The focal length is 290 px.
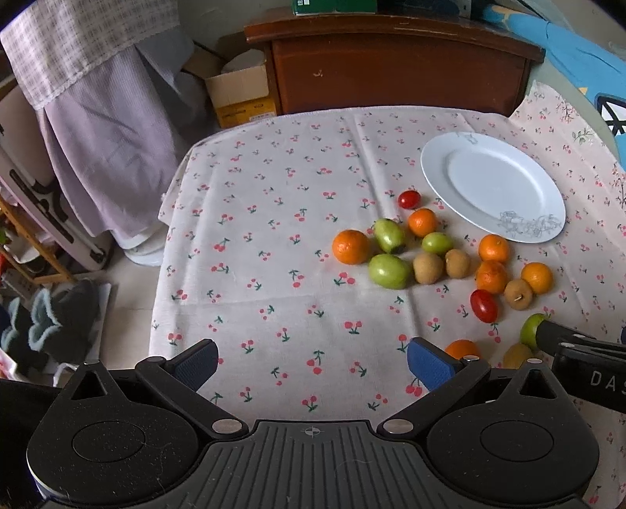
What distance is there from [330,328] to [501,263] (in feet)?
0.558

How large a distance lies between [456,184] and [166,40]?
1.896 feet

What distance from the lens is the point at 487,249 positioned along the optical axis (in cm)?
23.7

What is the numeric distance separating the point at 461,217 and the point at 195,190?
1.050ft

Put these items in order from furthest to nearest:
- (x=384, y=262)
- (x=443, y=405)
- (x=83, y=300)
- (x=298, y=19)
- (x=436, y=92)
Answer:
(x=83, y=300)
(x=436, y=92)
(x=298, y=19)
(x=384, y=262)
(x=443, y=405)

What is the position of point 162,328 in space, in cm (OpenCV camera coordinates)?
(-13.7, 5.2, 23.6)

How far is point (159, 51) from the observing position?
1.203ft

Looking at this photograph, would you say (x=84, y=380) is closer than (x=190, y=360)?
Yes

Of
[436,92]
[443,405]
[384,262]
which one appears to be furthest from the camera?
[436,92]

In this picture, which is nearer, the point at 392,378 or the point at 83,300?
the point at 392,378

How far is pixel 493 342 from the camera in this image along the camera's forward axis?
20.5 cm

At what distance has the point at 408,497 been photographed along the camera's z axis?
0.038 metres

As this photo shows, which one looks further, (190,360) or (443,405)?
(190,360)

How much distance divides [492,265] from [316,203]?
0.619ft

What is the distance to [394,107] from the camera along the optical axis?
16.24 inches

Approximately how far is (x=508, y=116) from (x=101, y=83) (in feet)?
2.462

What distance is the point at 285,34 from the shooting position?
0.302 m

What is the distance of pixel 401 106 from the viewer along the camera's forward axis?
41.2 centimetres

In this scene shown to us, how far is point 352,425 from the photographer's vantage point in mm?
61

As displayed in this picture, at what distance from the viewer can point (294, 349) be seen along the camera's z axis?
0.728 ft

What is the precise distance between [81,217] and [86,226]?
3.7cm

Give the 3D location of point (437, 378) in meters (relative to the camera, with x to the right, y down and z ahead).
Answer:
(0.049, 0.043, 0.103)

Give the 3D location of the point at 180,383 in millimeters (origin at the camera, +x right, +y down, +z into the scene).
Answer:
(-41, 35, 78)
